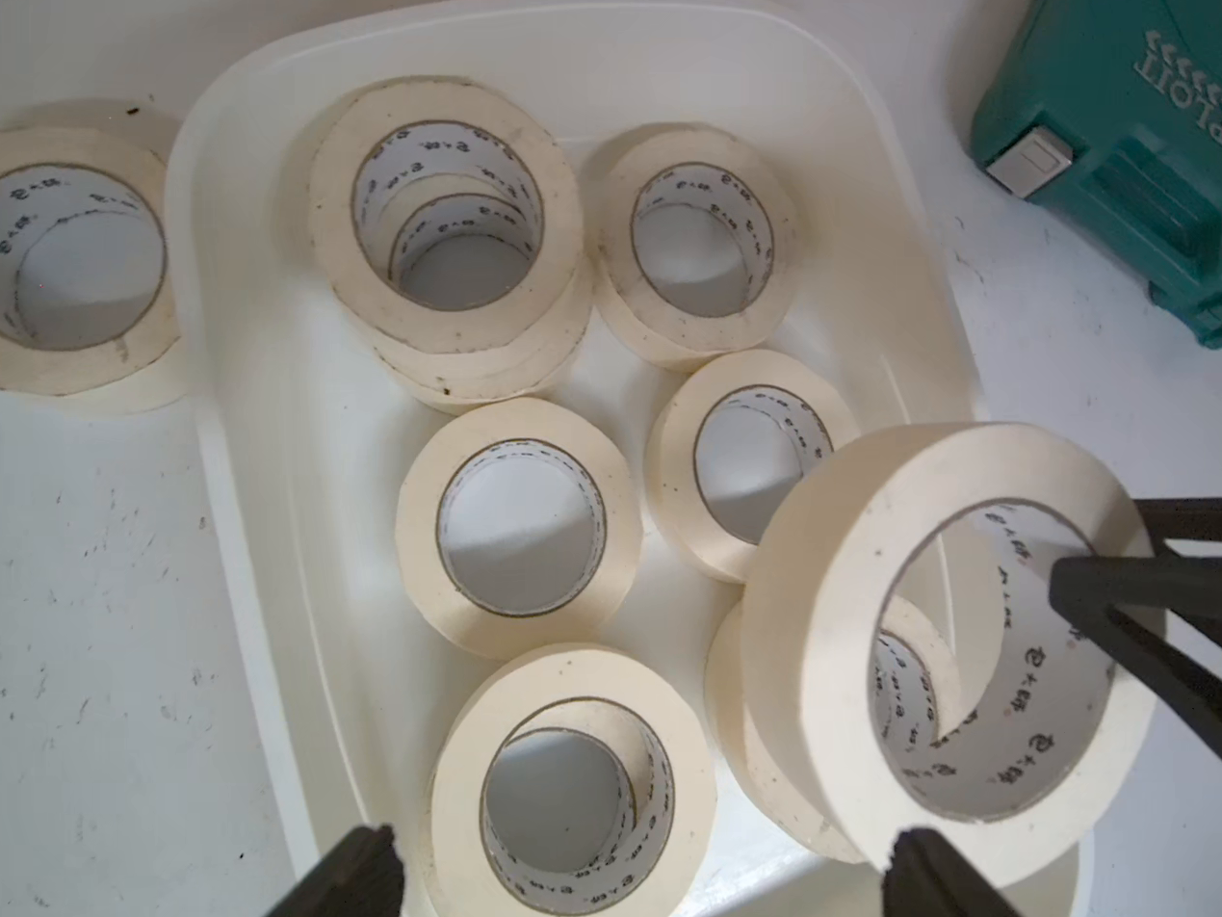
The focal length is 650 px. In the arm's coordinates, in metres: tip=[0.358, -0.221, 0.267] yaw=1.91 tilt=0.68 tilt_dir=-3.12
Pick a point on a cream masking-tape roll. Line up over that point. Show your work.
Cream masking-tape roll: pixel (530, 913)
Going straight down, the gripper lands at: (542, 702)
Error right in the picture ≈ -0.003 m
Error up in the picture ≈ -0.075 m
Picture right, in the arm's axes = (cos(yaw), sin(yaw)) = (cos(1.91), sin(1.91)) = (-0.333, 0.943)
Picture up, in the arm's axes = (-sin(yaw), cos(yaw)) = (-0.943, -0.333)
Move = error right × picture right + error up × picture up = -0.003 × (-0.333, 0.943) + (-0.075) × (-0.943, -0.333) = (0.072, 0.022) m
New position = tip + move = (0.358, -0.221) + (0.072, 0.022) = (0.430, -0.199) m
Distance to move = √(0.072² + 0.022²) = 0.075 m
Lined up before moving (within 0.02 m)? 0.075 ≥ 0.02, so no
